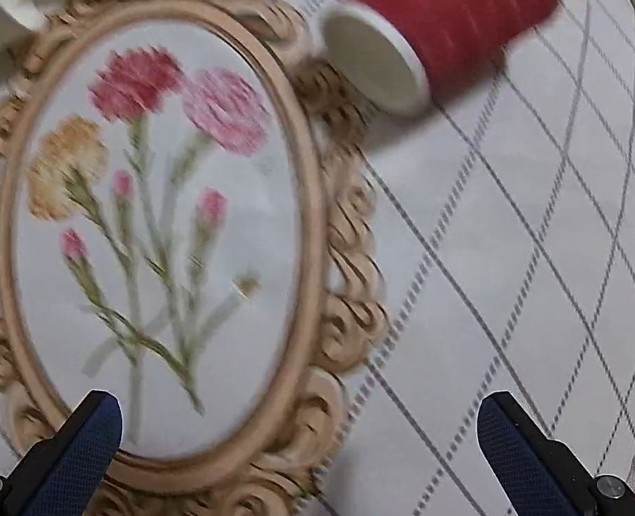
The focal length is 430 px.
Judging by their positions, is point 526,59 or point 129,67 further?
point 526,59

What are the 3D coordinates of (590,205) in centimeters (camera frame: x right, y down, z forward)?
(16.8, -3.3, 22.3)

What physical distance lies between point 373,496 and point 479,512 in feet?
0.21

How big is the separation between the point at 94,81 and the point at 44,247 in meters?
0.09

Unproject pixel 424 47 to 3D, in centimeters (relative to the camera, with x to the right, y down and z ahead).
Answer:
(4.4, -8.5, 15.4)

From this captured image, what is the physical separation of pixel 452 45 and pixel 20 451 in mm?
279

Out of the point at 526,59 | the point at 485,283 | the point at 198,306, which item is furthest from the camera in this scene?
the point at 526,59

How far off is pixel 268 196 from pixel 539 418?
186 millimetres

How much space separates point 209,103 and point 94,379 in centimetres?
14.4

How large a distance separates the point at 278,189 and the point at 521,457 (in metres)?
0.15

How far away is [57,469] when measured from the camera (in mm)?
69

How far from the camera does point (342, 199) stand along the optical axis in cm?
19.9

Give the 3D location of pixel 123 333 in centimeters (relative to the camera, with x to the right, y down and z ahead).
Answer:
(-8.8, 3.4, 17.7)

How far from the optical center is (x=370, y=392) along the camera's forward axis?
19.0 cm

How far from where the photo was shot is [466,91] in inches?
8.62

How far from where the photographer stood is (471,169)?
212 mm

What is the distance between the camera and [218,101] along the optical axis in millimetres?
197

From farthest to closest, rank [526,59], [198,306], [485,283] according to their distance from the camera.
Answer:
[526,59] > [485,283] > [198,306]

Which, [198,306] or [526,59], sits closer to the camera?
[198,306]

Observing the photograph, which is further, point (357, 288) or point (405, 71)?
point (357, 288)

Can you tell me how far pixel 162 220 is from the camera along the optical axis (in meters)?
0.19

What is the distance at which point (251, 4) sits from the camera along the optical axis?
8.19 inches

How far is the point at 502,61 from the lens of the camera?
227 mm
